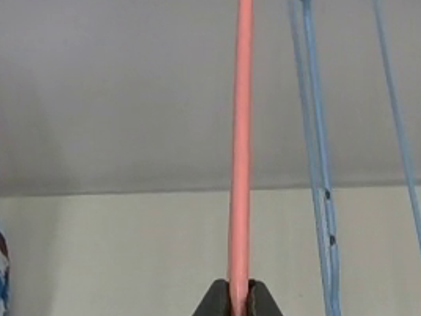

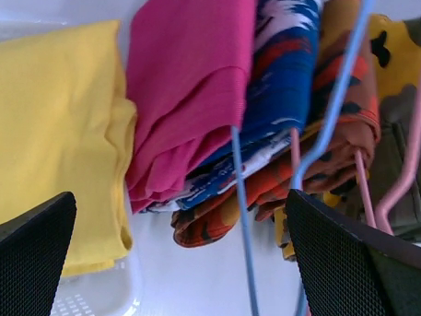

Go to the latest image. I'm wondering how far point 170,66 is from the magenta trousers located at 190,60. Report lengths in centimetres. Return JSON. {"result_cm": 4.2}
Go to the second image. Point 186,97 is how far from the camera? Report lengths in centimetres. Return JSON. {"result_cm": 29.8}
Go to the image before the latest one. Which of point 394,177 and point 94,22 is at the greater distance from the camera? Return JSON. {"result": "point 394,177"}
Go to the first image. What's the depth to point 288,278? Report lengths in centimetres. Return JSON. {"result_cm": 68.3}
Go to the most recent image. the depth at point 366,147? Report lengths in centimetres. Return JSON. {"result_cm": 27.7}
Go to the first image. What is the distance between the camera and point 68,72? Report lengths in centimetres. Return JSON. {"result_cm": 72.1}
